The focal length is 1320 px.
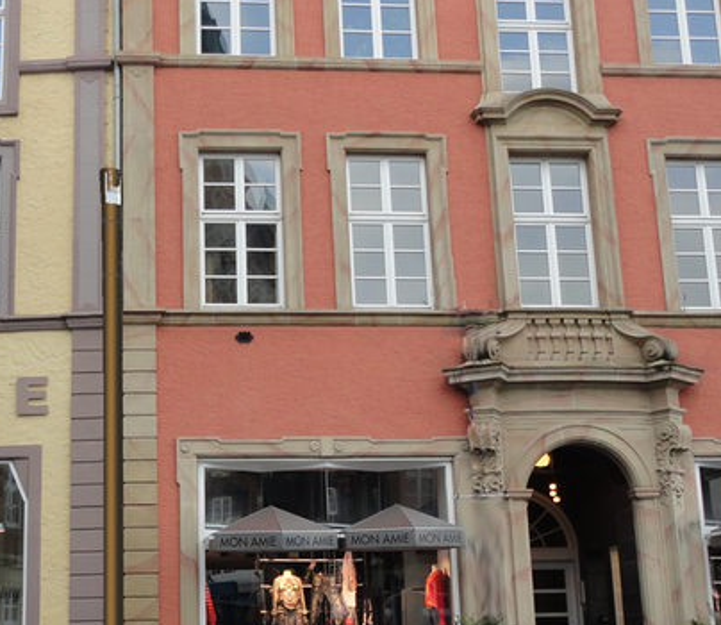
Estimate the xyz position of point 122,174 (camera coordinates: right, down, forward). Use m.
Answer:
(-3.05, -1.76, 16.92)

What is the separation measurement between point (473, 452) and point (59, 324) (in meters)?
5.38

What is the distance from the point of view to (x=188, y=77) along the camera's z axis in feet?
57.6

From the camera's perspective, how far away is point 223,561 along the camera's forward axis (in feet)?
51.9

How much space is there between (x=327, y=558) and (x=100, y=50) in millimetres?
7225

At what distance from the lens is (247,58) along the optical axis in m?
17.7

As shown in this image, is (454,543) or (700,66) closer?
(454,543)

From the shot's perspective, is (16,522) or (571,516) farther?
(571,516)

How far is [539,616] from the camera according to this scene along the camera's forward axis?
1868 cm

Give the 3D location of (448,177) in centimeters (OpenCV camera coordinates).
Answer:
(117, -178, 1758)

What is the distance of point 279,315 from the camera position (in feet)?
54.6

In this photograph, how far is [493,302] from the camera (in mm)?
17086

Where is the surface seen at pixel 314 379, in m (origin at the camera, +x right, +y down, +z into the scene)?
(-0.57, 0.84, 16.51)

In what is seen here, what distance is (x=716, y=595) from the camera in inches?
647

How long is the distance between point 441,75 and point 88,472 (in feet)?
23.3

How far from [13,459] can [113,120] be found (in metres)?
4.54

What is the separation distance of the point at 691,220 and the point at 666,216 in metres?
0.42

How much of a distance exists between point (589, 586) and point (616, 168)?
5.84 m

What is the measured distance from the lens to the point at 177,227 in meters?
16.9

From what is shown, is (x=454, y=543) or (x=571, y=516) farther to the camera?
(x=571, y=516)

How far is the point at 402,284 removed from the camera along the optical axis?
17.2 metres
